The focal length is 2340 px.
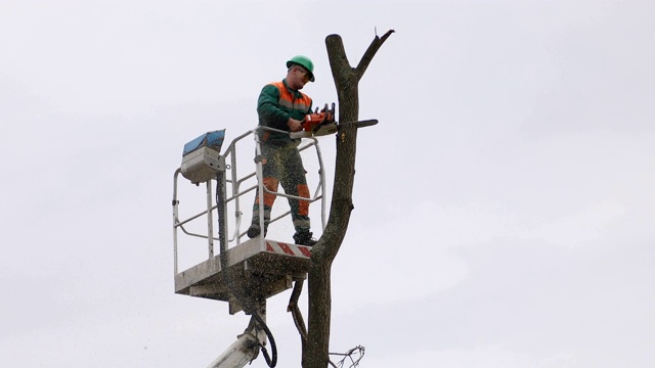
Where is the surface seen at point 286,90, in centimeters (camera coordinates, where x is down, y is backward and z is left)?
(-83, -2083, 37)

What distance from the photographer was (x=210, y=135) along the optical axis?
68.8ft

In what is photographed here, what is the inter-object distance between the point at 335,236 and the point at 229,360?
2.47 meters

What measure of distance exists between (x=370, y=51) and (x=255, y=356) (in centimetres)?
298

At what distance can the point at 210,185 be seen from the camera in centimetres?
2131

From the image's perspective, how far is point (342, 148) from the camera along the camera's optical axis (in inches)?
712

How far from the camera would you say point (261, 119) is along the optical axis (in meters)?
20.5

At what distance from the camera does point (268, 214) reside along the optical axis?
67.1ft

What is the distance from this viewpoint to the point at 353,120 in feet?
59.9

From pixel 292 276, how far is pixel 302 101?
5.88 feet

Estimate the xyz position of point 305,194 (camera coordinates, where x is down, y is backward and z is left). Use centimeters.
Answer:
(10, -2106, 20)

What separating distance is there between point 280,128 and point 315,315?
3785 mm

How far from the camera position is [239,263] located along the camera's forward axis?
19.7 m

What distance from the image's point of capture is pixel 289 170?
68.7ft

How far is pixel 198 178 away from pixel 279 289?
5.17ft

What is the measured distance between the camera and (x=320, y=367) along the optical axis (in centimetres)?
1681

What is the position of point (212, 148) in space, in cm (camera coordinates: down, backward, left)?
(-32, -2102, 103)

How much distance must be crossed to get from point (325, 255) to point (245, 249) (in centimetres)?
241
